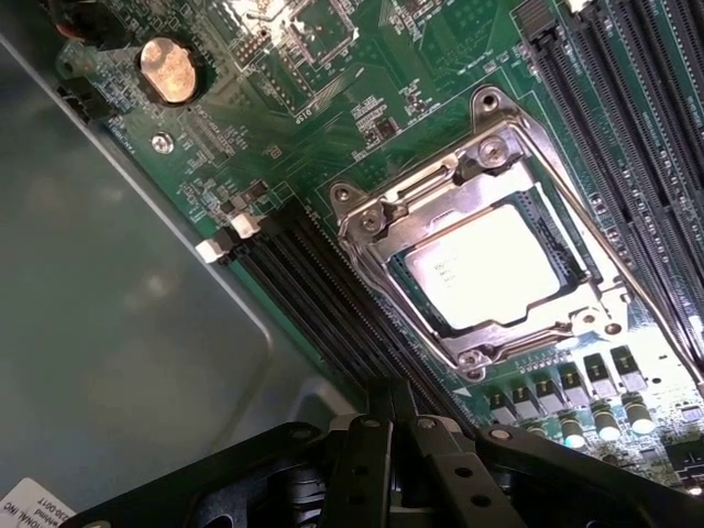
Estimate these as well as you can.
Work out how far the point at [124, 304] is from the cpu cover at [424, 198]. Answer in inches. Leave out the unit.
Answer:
4.1
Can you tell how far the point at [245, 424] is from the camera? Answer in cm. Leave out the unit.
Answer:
16.1
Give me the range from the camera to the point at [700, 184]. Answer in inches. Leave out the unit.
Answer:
4.8
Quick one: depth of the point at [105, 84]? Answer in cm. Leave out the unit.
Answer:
15.2
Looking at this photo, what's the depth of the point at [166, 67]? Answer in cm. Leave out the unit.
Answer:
13.9
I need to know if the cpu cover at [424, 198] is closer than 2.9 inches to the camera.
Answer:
No
